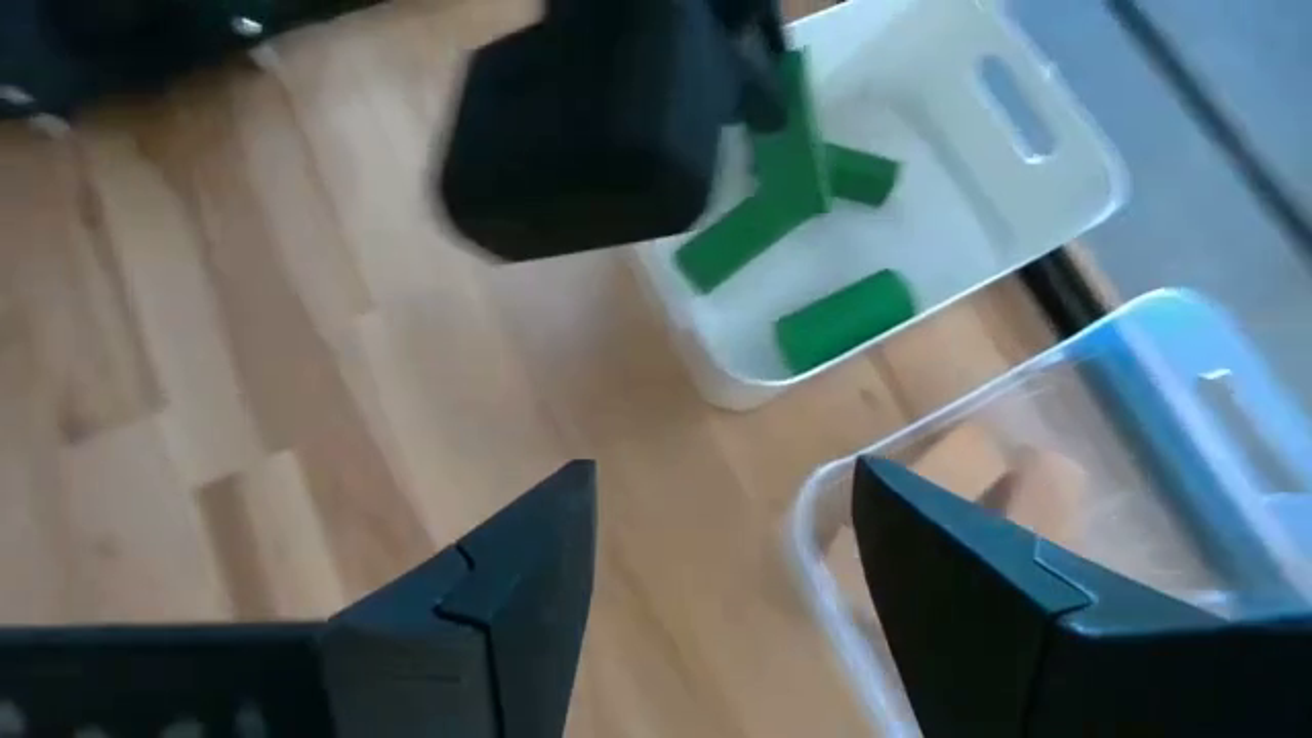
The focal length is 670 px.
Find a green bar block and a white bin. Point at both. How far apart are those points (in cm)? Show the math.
Green bar block: pixel (868, 308), depth ≈ 30.8 cm
White bin: pixel (995, 201), depth ≈ 34.3 cm
Offset in the image plane ≈ 9.7 cm
Depth offset = 34.3 - 30.8 = 3.5 cm
Straight-line distance = √(offset in the image plane² + depth offset²) = √(9.7² + 3.5²) = 10.3 cm
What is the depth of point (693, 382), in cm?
31.9
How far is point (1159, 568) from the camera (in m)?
0.313
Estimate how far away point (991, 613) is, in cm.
6.9
